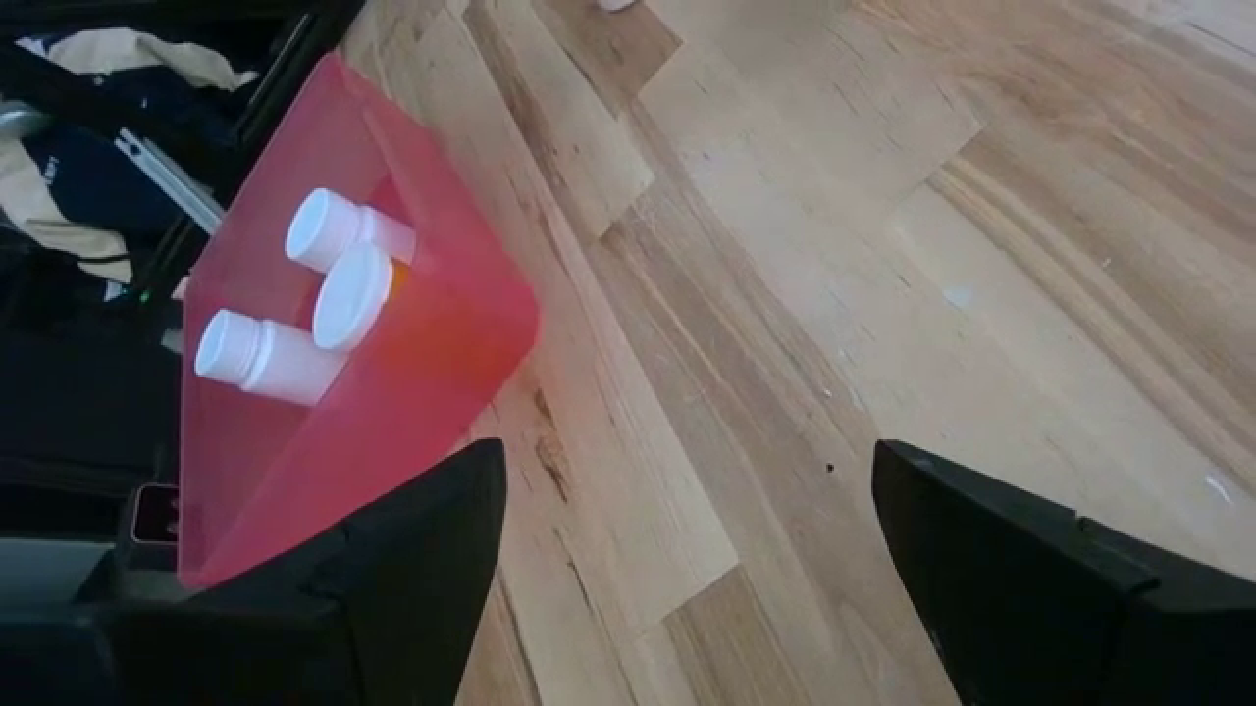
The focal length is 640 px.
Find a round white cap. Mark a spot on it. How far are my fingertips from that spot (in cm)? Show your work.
Where the fingertips would meet: at (699, 462), depth ≈ 10.9 cm
Round white cap: at (356, 285), depth ≈ 24.2 cm
Forward = object depth - fingertip depth = 24.2 - 10.9 = 13.3 cm
Right of the fingertips ≈ -11.8 cm
Down from the fingertips ≈ -4.5 cm
Total distance = √(forward² + right² + down²) = √(13.3² + (-11.8)² + (-4.5)²) = 18.3 cm
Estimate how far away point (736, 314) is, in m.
0.21
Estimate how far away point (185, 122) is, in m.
0.66
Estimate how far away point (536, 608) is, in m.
0.22
